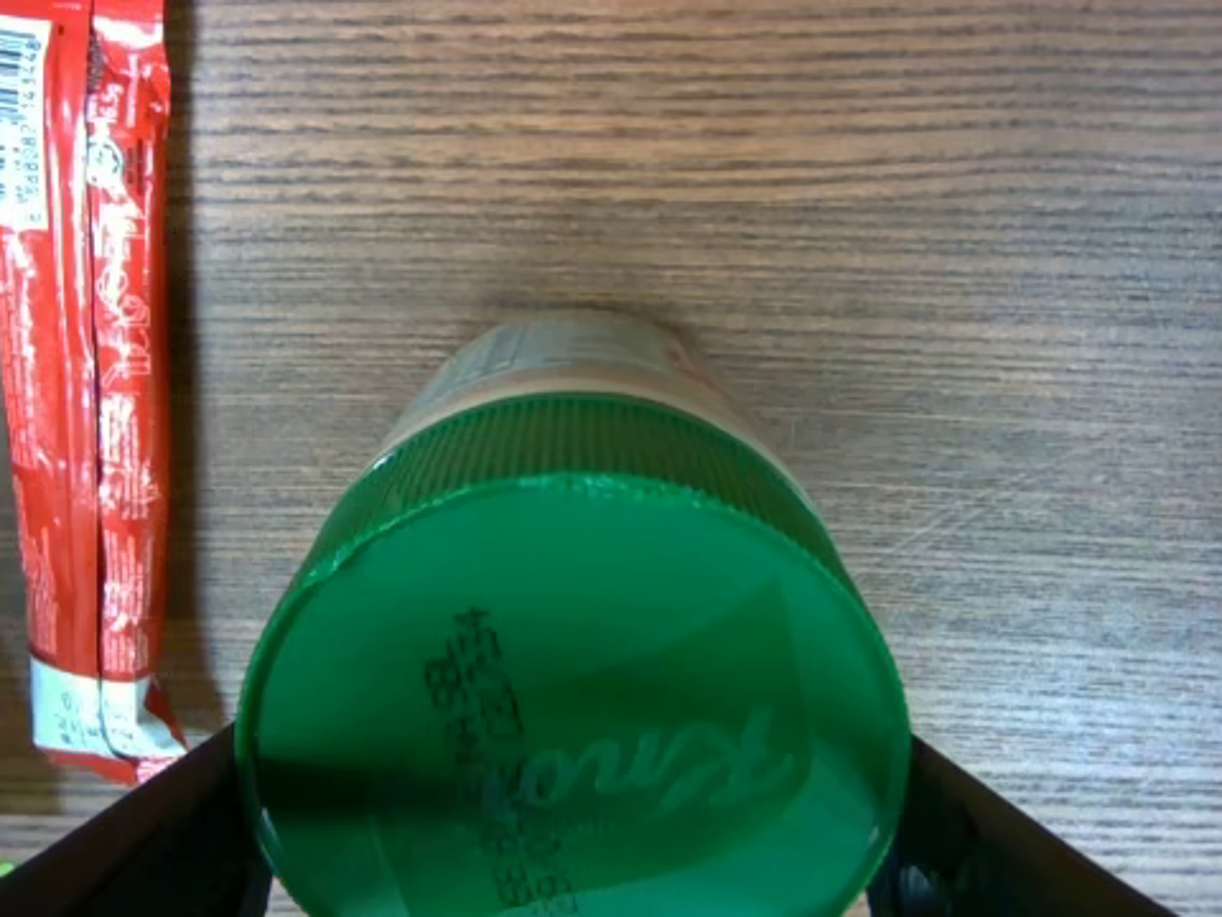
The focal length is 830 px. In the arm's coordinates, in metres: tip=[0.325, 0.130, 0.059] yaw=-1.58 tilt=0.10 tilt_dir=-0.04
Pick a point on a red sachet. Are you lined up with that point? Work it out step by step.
Red sachet: pixel (90, 383)
Where the gripper would land: (567, 759)
Error right in the picture: about -0.084 m
Error up in the picture: about 0.029 m
Picture right, in the arm's axes = (cos(yaw), sin(yaw)) = (cos(-1.58), sin(-1.58)) = (-0.009, -1.000)
Picture up, in the arm's axes = (-sin(yaw), cos(yaw)) = (1.000, -0.009)
Move = error right * picture right + error up * picture up = -0.084 * (-0.009, -1.000) + 0.029 * (1.000, -0.009) = (0.030, 0.084) m
Target = tip + move = (0.325, 0.130) + (0.030, 0.084) = (0.355, 0.214) m
Distance to move = sqrt(0.030^2 + 0.084^2) = 0.089 m
Lined up (within 0.02 m)? 0.089 >= 0.02, so no
